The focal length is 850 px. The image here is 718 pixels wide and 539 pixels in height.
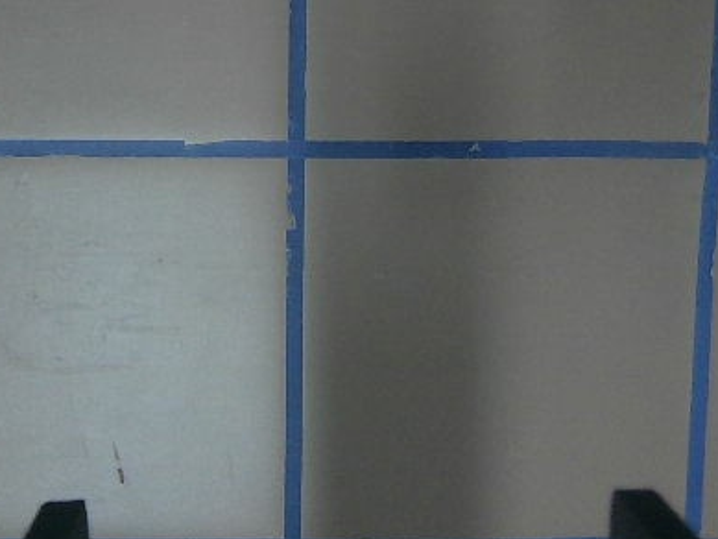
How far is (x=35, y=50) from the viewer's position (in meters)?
0.461

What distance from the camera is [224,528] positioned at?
52.0cm

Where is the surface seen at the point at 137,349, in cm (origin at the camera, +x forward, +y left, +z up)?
(49.6, 13.0, -4.7)

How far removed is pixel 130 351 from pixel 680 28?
36.6 centimetres

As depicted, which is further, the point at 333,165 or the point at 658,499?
the point at 333,165

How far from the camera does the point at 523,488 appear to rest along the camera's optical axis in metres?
0.532

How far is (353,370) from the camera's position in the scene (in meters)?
0.510

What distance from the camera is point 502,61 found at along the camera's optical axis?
1.596 feet

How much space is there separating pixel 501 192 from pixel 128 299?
22.5 cm

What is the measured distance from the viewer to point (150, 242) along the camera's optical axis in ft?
1.595

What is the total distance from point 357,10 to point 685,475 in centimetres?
33.7

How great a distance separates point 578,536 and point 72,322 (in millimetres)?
328

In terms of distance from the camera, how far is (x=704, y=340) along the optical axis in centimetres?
52.6

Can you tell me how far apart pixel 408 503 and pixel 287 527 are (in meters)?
0.074

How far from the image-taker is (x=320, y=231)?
49.4cm

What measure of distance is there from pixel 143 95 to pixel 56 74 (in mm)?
50

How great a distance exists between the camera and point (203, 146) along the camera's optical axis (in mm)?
479

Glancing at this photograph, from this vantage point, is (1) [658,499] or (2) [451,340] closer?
(1) [658,499]

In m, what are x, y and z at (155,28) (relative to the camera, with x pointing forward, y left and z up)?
(0.465, 0.114, 0.136)

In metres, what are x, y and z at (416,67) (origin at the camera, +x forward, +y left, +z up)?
(0.483, -0.032, 0.115)

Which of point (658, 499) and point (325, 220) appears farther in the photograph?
point (325, 220)
